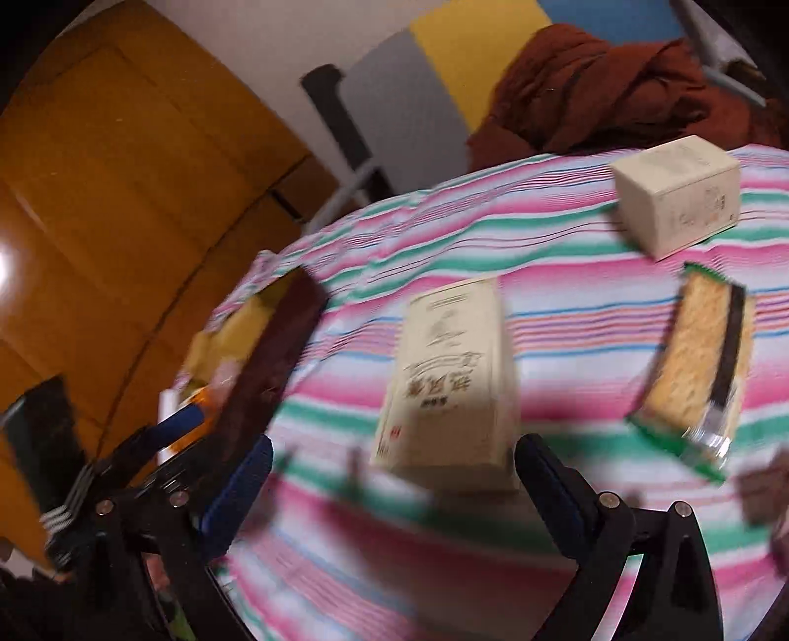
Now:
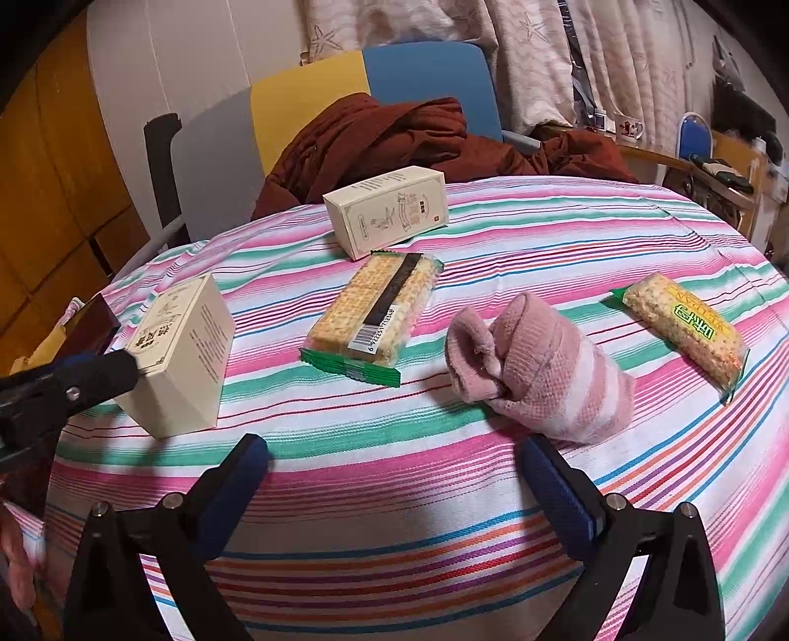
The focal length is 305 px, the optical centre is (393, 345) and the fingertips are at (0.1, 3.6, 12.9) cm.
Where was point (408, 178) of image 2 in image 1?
[710, 164]
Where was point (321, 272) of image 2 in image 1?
[615, 270]
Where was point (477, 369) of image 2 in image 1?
out of view
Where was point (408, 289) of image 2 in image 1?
[743, 349]
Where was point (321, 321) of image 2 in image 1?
[655, 380]
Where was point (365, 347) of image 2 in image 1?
[711, 441]
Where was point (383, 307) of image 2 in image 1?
[726, 378]
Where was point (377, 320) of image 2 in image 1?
[722, 398]
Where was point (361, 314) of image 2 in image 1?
[705, 383]
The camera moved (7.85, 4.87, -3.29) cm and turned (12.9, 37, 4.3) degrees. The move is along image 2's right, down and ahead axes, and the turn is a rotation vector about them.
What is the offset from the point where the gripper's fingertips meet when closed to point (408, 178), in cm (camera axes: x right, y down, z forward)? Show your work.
Same point in image 1: (710, 164)
Lens distortion: too large to triangulate
Depth by eye ≈ 22.3 cm
Right of the camera ≈ 1.3 cm
Down from the camera ≈ -13.8 cm
From the fingertips = (right, down, depth) - fingertips = (1.3, -13.8, 22.3) - (0.1, 3.6, 12.9) = (1.2, -17.4, 9.4) cm
Between the fingers? no
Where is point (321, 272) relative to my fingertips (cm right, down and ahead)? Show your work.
Same point in image 1: (615, 270)
Lens distortion: too large to triangulate
Depth by eye ≈ 24.1 cm
Right of the camera ≈ -5.9 cm
Down from the camera ≈ -6.1 cm
From the fingertips = (right, down, depth) - fingertips = (-5.9, -6.1, 24.1) - (0.1, 3.6, 12.9) = (-6.0, -9.7, 11.2) cm
Between the fingers? no
